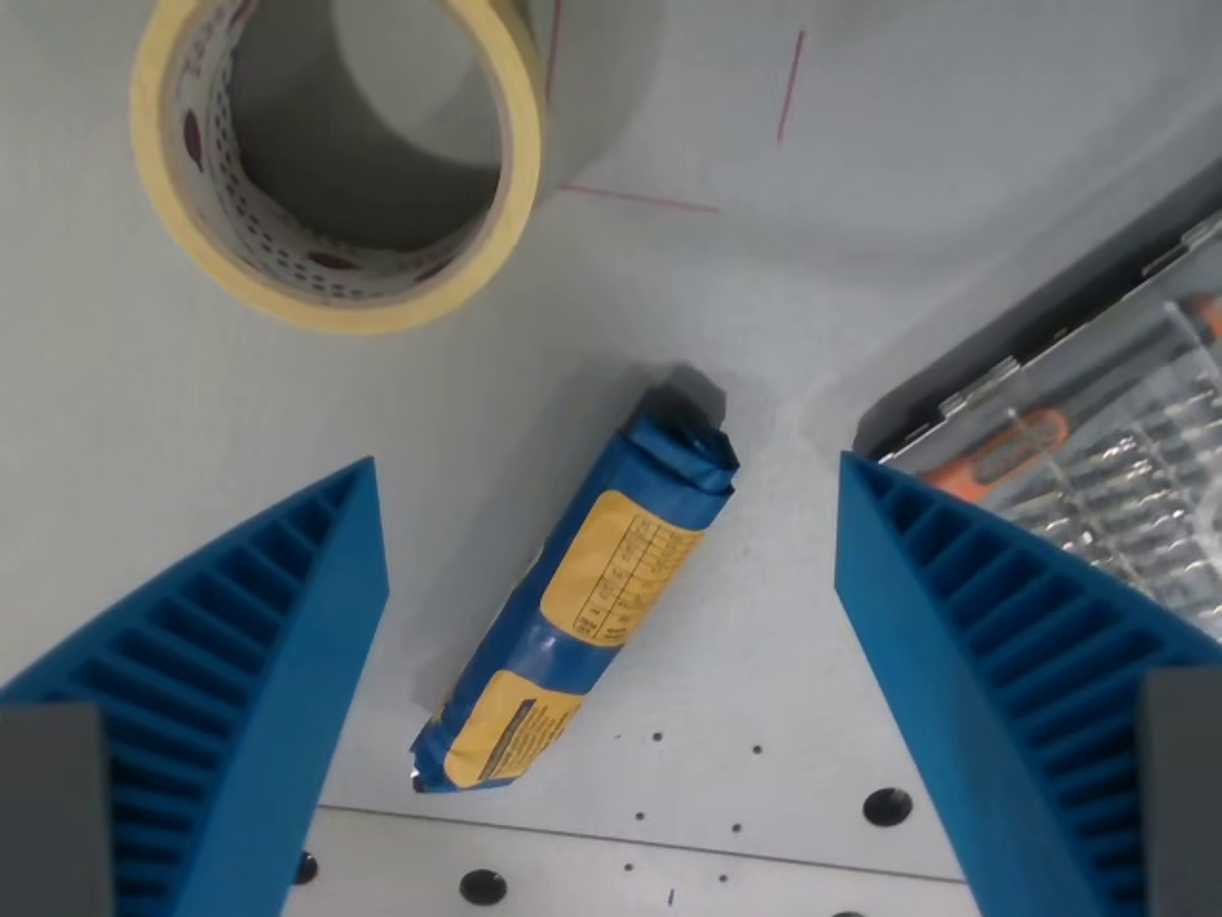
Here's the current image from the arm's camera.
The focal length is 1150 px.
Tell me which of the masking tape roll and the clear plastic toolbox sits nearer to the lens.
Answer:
Looks like the masking tape roll.
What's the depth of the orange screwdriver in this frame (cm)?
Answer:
It's roughly 34.6 cm from the lens.
